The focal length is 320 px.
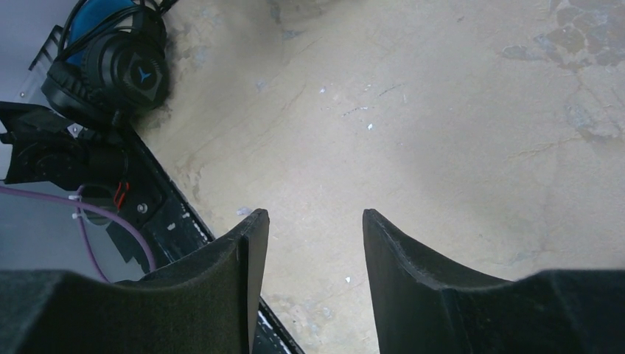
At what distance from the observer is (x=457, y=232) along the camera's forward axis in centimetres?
30.7

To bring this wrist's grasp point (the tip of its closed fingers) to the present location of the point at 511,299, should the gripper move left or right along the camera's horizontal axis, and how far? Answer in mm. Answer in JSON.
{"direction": "right", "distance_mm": 26}

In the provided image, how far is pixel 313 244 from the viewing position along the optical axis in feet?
1.181

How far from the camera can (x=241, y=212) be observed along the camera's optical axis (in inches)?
15.65

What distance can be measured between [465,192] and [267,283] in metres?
0.241

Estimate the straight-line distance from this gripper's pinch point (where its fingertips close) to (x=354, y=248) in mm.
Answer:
205

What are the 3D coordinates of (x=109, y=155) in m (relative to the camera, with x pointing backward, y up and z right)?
(-0.426, 0.035, -0.281)

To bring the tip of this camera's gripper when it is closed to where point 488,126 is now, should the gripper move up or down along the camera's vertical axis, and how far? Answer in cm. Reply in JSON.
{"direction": "up", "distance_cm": 6.8}

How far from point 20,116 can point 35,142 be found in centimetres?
3.8

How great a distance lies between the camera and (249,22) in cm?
40.9

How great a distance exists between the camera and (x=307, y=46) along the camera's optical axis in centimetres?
37.7

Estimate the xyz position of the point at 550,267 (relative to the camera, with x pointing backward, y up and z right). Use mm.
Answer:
(-278, -75, 204)

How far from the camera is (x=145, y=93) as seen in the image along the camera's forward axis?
408mm

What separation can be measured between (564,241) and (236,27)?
17.07 inches

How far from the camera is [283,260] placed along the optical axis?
37.2cm

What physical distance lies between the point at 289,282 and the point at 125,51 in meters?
0.337

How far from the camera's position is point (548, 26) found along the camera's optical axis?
0.289m

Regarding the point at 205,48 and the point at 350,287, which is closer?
the point at 350,287

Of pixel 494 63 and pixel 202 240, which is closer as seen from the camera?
pixel 494 63

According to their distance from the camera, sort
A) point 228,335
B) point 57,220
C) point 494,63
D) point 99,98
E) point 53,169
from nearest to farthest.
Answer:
point 228,335, point 494,63, point 53,169, point 99,98, point 57,220

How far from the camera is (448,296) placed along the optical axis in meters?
0.053

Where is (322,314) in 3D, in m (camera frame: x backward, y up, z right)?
(-0.351, -0.145, 0.004)

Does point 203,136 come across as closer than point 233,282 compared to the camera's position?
No

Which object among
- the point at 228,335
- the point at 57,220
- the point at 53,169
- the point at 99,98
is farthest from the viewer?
the point at 57,220

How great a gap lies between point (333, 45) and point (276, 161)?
14.9 centimetres

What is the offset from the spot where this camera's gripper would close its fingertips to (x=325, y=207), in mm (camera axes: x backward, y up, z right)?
(-208, -13, 9)

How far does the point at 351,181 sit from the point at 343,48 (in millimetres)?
150
